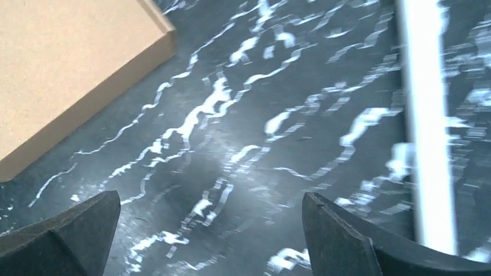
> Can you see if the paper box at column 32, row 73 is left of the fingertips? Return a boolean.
True
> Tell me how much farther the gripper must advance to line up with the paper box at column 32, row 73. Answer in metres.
0.114
